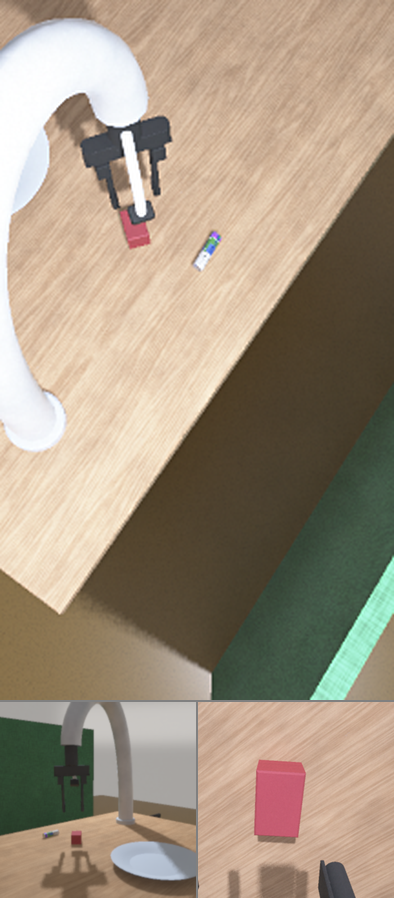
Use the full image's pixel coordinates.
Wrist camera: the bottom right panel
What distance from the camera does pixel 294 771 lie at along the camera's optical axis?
167 mm

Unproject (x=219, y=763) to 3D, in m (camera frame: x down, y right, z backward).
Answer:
(-0.031, -0.063, -0.189)

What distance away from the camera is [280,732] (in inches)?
7.24

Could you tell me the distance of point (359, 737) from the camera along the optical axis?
191 mm

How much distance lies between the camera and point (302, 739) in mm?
188

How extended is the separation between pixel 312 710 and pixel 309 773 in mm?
49

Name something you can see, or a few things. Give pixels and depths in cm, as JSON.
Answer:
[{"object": "block", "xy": [278, 798], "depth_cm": 17.0}]

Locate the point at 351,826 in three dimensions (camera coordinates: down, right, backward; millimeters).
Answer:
(25, 52, -224)

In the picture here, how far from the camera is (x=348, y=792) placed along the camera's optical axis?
210mm

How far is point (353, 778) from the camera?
0.205m

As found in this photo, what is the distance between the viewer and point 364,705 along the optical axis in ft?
0.597

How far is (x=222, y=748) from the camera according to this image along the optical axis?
0.606 ft
